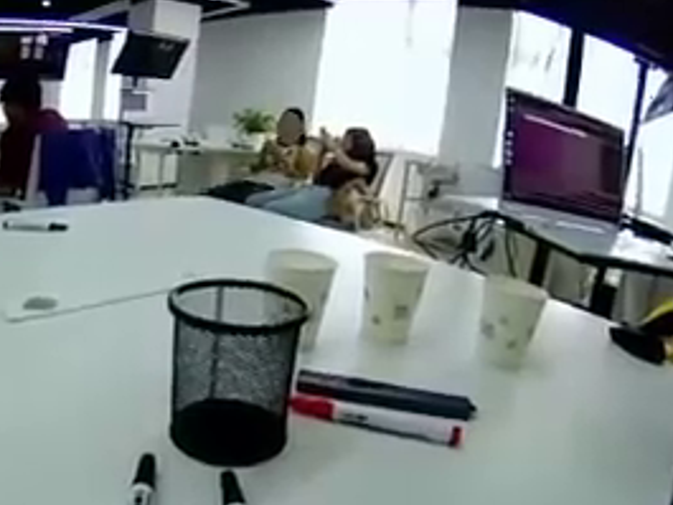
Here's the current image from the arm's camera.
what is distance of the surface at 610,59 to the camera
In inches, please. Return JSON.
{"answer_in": 150.3}
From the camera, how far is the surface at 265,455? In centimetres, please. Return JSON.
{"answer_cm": 32.6}
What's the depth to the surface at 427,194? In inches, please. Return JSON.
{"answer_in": 188.4}
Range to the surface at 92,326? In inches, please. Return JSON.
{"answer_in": 19.6}
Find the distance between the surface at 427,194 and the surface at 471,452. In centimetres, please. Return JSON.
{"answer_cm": 452.3}
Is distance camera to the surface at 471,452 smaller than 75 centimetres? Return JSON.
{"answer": true}
